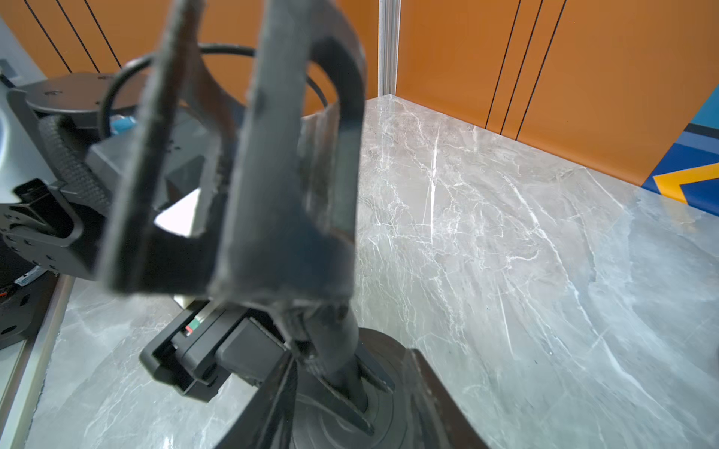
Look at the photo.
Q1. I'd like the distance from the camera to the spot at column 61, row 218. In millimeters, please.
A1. 152

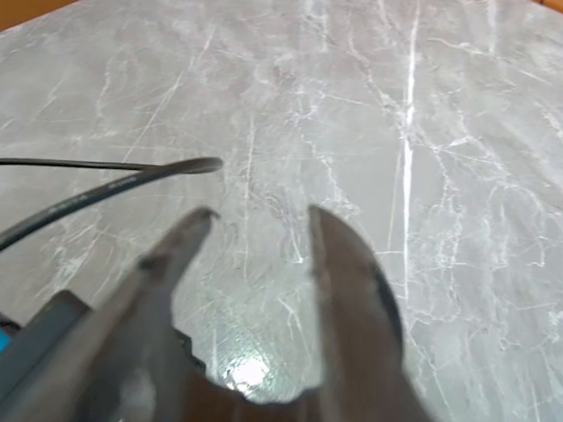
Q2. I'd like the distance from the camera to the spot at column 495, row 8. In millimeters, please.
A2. 459

